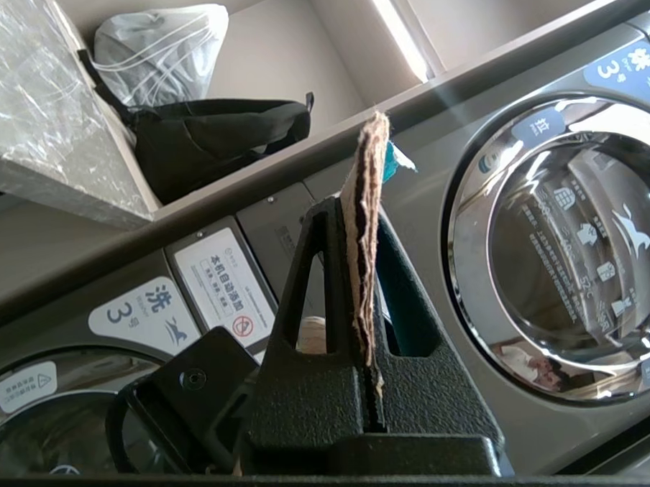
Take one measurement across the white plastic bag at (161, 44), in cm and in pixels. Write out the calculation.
Physical size ≈ 19.7 cm
Opposite edges: (158, 9), (167, 103)
Size in pixels = √((167 − 158)² + (103 − 9)²) = 94 px
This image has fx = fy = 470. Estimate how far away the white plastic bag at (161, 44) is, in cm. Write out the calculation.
Distance = focal length × physical size ÷ size in pixels = 470 × 19.7 ÷ 94 = 98.5 cm
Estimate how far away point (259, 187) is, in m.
0.765
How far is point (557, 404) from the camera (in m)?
0.731
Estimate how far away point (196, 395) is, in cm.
19.6
